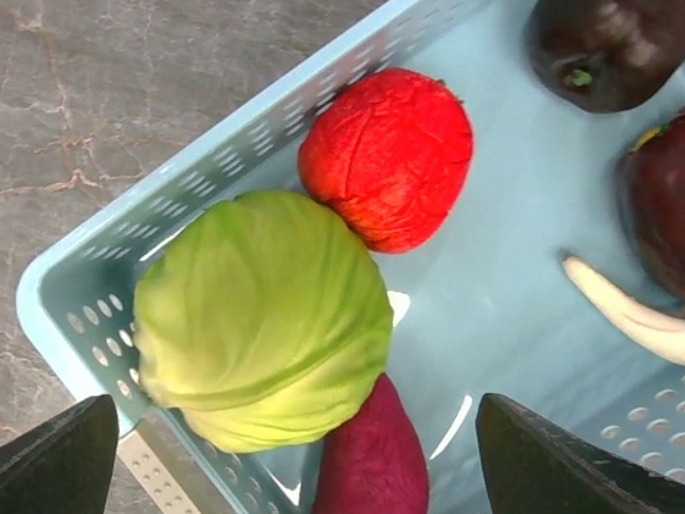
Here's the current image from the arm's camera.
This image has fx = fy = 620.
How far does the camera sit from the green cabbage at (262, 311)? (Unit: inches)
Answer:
8.0 inches
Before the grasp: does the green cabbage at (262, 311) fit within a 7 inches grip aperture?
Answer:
yes
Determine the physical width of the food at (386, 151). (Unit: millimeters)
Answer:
59 millimeters
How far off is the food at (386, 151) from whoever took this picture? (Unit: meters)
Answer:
0.216 meters
